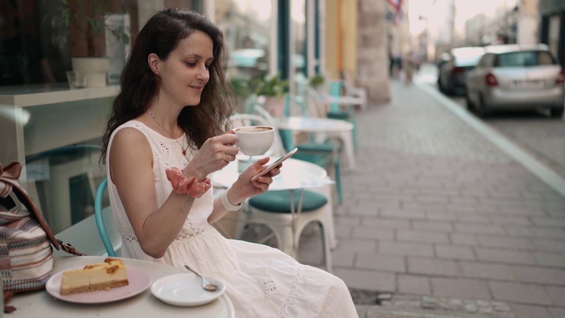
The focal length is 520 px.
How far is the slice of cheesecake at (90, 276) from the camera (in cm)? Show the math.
Opposite edges: (60, 286), (127, 269)
Actual span across the line of sight ≈ 15.8 cm
Apparent span = sqrt((127 - 60)^2 + (286 - 269)^2) = 69 px
Depth = focal length * actual span / apparent span = 520 * 15.8 / 69 = 119.1 cm
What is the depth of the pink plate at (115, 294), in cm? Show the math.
Opposite edges: (46, 289), (151, 279)
Actual span across the line of sight ≈ 24.3 cm
Apparent span = sqrt((151 - 46)^2 + (289 - 279)^2) = 105 px
Depth = focal length * actual span / apparent span = 520 * 24.3 / 105 = 120.3 cm
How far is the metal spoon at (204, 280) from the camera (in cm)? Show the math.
Opposite edges: (184, 266), (218, 289)
Actual span across the line of sight ≈ 9.9 cm
Apparent span = sqrt((218 - 184)^2 + (289 - 266)^2) = 41 px
Depth = focal length * actual span / apparent span = 520 * 9.9 / 41 = 125.6 cm
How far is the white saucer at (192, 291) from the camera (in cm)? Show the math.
Opposite edges: (149, 288), (225, 288)
Actual span across the line of sight ≈ 18.0 cm
Apparent span = 225 - 149 = 76 px
Depth = focal length * actual span / apparent span = 520 * 18.0 / 76 = 123.2 cm
